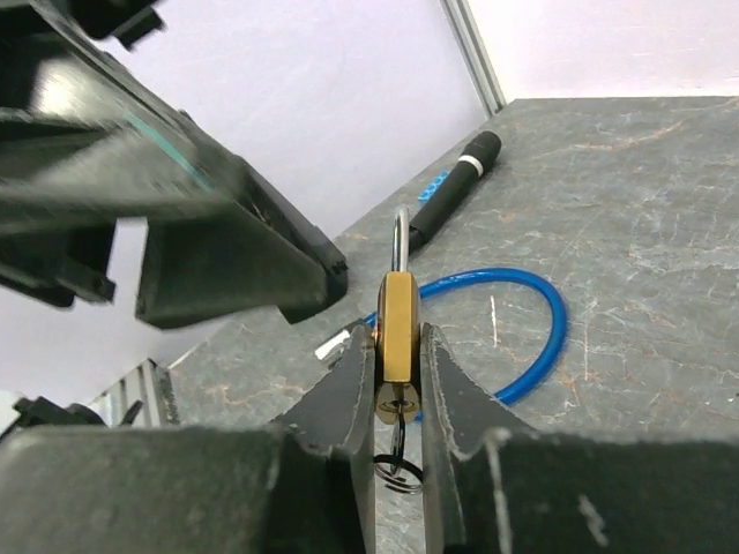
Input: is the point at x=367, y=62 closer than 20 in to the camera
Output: No.
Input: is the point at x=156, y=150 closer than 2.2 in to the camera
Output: No.
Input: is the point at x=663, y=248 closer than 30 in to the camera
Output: Yes.
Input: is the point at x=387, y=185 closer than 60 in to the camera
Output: Yes.
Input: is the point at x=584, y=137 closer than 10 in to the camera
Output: No.
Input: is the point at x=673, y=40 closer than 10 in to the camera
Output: No.
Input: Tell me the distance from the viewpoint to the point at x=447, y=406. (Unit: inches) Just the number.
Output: 3.4
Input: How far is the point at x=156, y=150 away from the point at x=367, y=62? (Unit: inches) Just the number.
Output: 28.8
